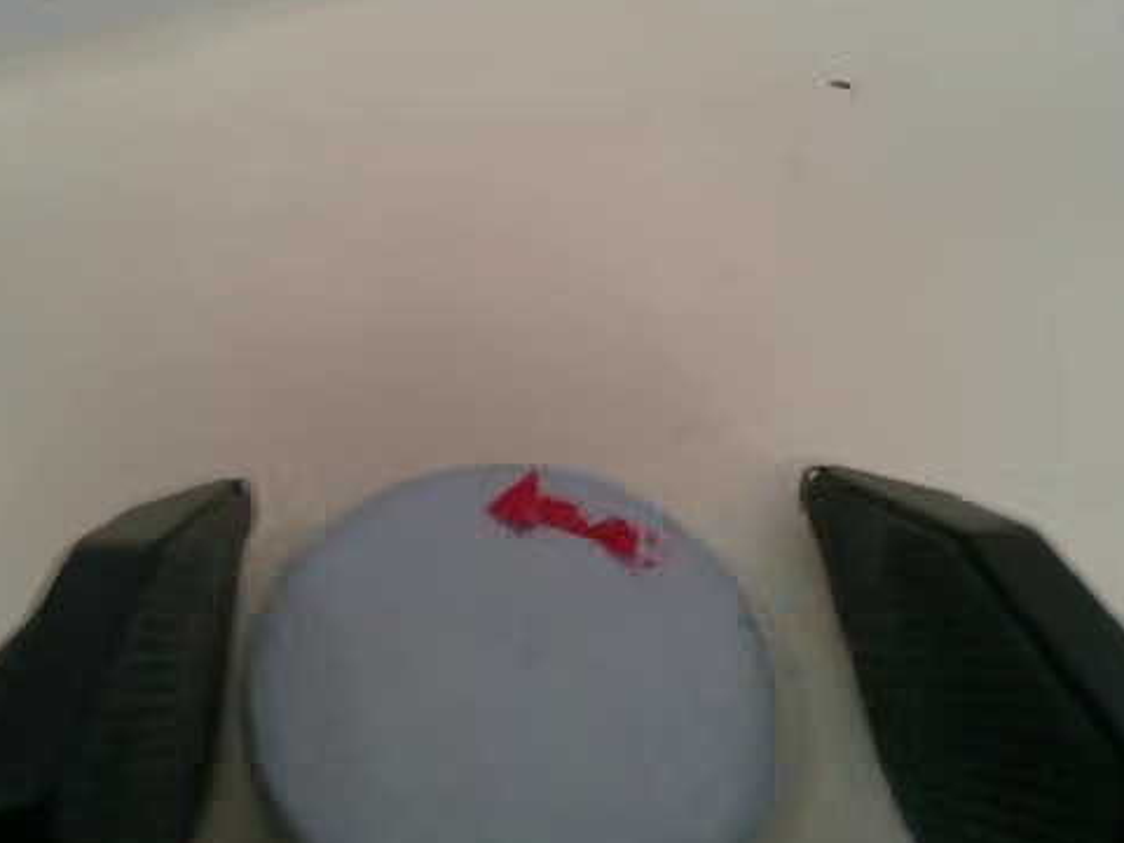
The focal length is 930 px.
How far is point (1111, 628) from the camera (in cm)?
6.3
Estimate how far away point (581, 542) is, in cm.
8.7
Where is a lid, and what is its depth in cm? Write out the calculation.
Pixel: (513, 708)
Opposite edges: (249, 710), (773, 710)
Apparent size = 773 - 249 = 524 px
True size ≈ 4.6 cm
Depth = focal length × true size / apparent size = 930 × 4.6 / 524 = 8.2 cm
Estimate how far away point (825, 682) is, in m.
0.10
